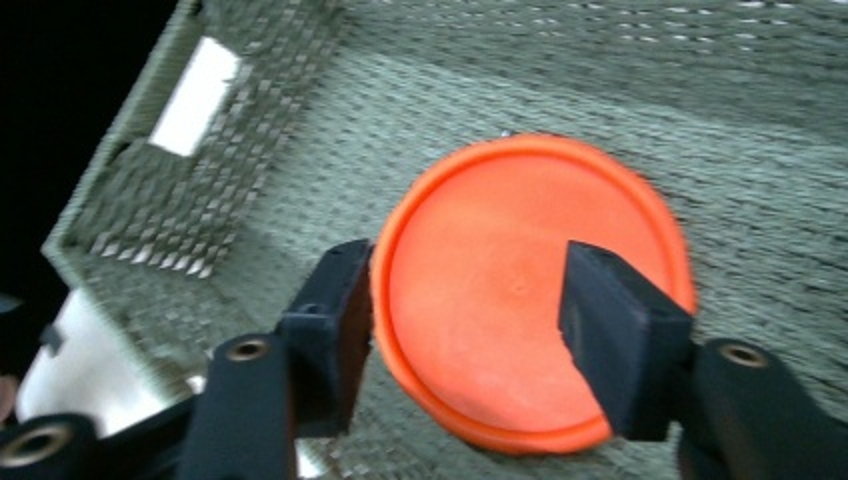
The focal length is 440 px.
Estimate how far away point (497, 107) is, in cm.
26.9
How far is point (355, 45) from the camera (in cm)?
35.2
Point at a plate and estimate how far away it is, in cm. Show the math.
Location: (519, 291)
Edge pixels: (437, 421), (610, 161)
Size in the image = sqrt((610 - 437)^2 + (421 - 161)^2) = 312 px
Real size ≈ 14.8 cm
Distance = focal length * real size / size in the image = 440 * 14.8 / 312 = 20.9 cm
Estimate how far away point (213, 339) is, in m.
0.25
